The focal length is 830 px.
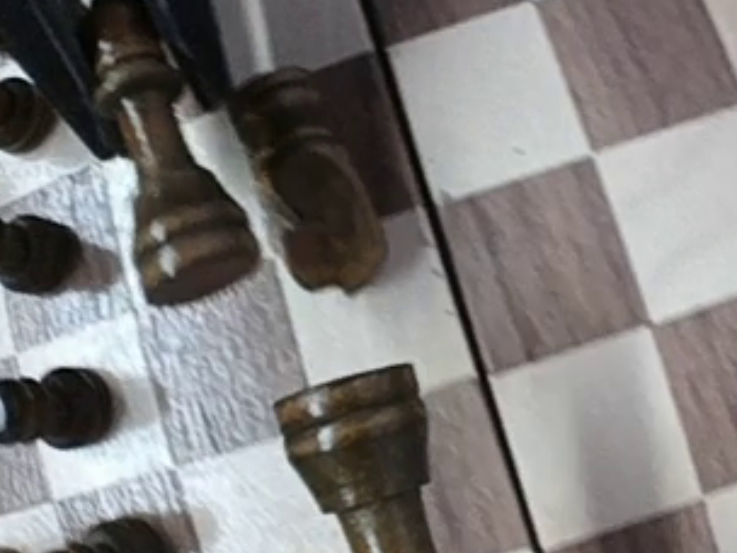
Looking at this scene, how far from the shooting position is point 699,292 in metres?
0.131

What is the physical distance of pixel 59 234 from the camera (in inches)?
6.17

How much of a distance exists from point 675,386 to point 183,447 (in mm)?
88

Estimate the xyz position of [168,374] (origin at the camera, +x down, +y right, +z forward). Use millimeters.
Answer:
(18, -37, 151)

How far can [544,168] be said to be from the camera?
0.139 metres

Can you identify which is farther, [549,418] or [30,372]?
[30,372]

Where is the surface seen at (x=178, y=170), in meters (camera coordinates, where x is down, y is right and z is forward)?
(-0.014, -0.026, 0.111)

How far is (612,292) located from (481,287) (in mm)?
22

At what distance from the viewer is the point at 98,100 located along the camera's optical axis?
0.377 ft

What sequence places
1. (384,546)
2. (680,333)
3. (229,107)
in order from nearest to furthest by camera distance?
(384,546) < (680,333) < (229,107)

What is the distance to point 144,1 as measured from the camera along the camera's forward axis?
11.3cm

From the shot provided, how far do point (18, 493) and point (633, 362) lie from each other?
12.2cm

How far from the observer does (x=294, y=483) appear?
5.64 inches

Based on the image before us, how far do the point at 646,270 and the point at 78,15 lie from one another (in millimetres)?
98

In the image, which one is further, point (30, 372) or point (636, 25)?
point (30, 372)

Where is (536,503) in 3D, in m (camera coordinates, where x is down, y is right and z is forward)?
(0.038, 0.028, 0.133)

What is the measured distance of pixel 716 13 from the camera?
13.6 centimetres

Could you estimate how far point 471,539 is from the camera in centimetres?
13.5

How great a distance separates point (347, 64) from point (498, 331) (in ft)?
0.182

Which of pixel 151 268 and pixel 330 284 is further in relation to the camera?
pixel 330 284

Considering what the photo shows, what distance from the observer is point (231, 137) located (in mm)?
153

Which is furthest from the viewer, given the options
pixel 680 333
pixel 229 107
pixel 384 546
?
pixel 229 107

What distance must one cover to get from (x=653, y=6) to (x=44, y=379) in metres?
0.129
